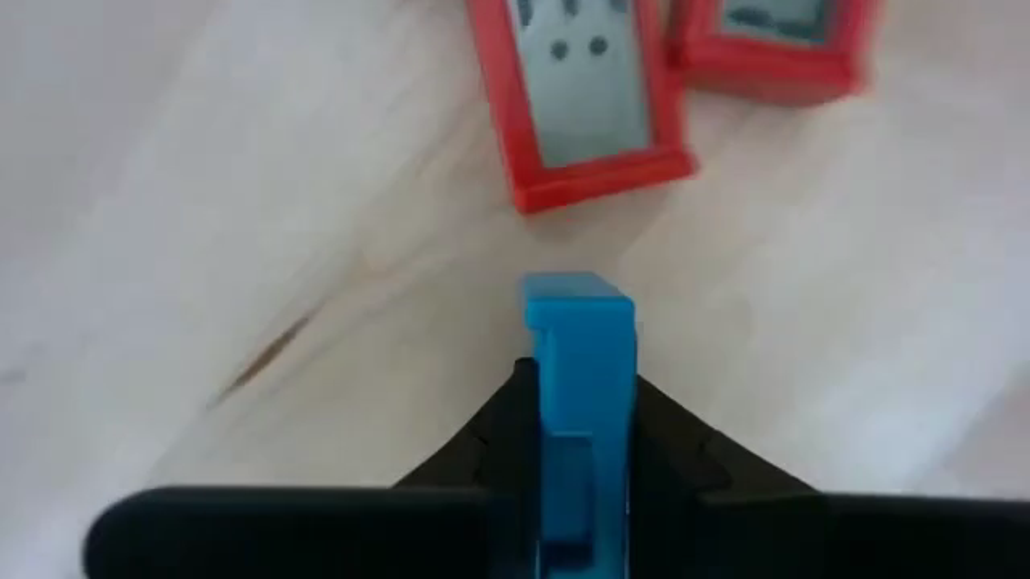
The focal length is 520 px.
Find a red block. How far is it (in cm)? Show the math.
Location: (781, 58)
Edges: (671, 53), (865, 53)
Apparent size = 865 - 671 = 194 px
Actual size ~ 3.7 cm
Depth = focal length * actual size / apparent size = 520 * 3.7 / 194 = 9.9 cm
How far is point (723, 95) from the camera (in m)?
0.11
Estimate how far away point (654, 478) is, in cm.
6.9
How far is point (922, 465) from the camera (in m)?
0.13
